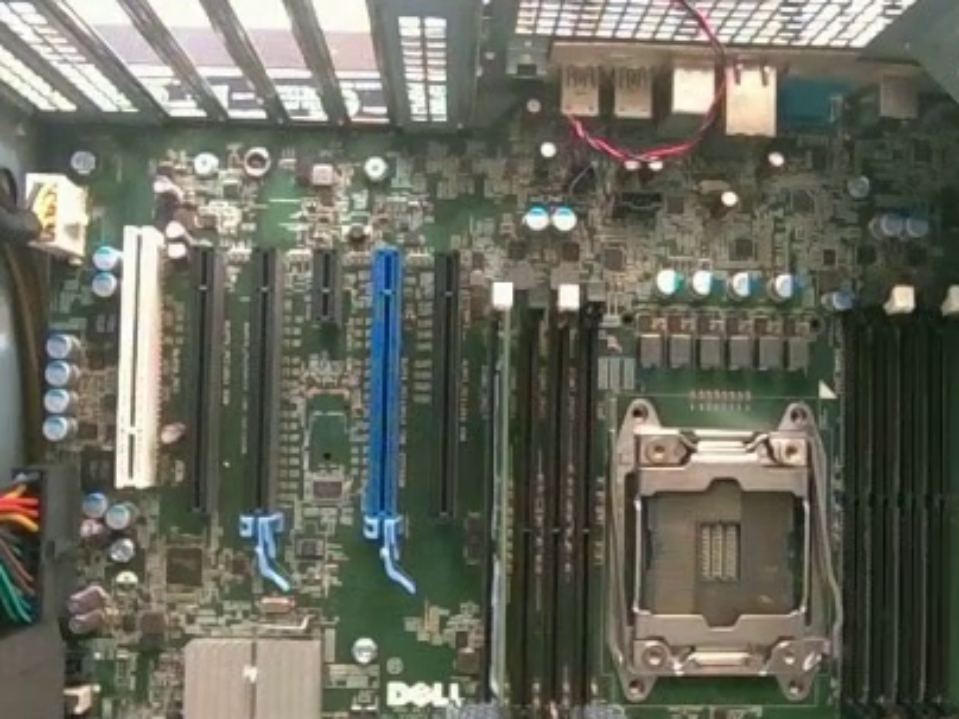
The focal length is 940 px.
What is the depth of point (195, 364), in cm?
31.2
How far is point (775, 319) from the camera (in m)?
0.33
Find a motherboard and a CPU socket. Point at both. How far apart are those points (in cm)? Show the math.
Motherboard: pixel (437, 425), depth ≈ 31.9 cm
CPU socket: pixel (722, 589), depth ≈ 32.3 cm
Difference across the image ≈ 11.4 cm
Depth difference = 32.3 − 31.9 = 0.4 cm
Total distance = √(difference across the image² + depth difference²) = √(11.4² + 0.4²) = 11.4 cm
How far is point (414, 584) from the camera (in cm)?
32.1
